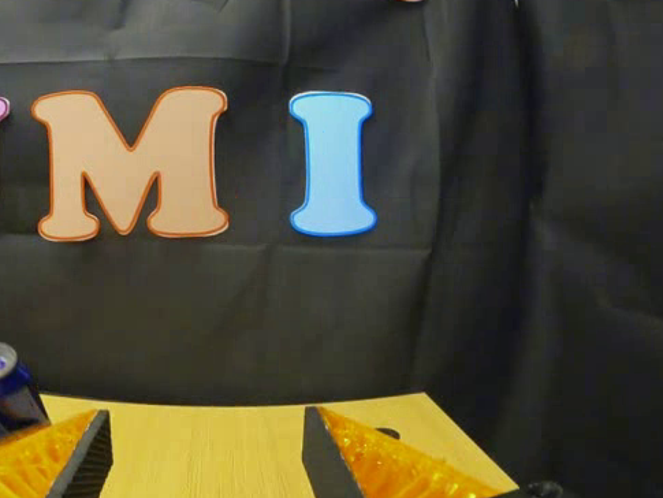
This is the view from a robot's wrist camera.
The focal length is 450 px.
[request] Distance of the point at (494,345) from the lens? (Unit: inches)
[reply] approximately 35.0in
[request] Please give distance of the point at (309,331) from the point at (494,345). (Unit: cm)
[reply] approximately 40.8cm
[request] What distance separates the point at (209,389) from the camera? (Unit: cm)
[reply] approximately 74.1cm
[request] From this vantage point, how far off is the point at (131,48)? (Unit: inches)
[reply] approximately 26.4in
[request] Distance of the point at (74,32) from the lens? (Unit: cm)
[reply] approximately 64.2cm
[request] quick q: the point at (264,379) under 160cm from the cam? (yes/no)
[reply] yes
